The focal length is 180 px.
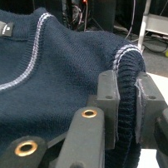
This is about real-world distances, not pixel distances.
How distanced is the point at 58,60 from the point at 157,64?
1557 millimetres

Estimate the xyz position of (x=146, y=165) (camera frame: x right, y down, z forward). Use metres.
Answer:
(0.089, 0.116, 0.248)

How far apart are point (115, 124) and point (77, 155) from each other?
0.034 meters

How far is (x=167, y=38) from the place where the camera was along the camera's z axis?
1840mm

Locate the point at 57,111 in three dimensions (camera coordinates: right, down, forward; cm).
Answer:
(-2.0, 2.2, 14.6)

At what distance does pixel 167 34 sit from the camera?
1.461 m

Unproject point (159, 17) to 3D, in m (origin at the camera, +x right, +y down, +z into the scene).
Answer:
(0.622, -0.556, 1.418)

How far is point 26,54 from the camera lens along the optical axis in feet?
0.618

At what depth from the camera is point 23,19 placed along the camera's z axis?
0.202 metres

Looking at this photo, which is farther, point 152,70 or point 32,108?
point 152,70

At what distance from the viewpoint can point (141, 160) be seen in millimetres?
255

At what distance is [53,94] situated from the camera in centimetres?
16.7

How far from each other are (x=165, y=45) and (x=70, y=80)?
189.1 cm

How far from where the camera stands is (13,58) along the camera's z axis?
19.7 cm

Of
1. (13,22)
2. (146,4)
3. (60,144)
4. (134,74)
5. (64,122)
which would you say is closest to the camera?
(60,144)

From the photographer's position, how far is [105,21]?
1724 millimetres

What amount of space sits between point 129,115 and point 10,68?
0.476 feet

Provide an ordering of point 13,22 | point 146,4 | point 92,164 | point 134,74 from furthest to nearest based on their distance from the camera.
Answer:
point 146,4
point 13,22
point 134,74
point 92,164

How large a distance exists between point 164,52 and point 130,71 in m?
1.793

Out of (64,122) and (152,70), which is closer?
(64,122)

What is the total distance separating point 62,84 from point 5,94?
0.171ft

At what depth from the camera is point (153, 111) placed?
0.077m
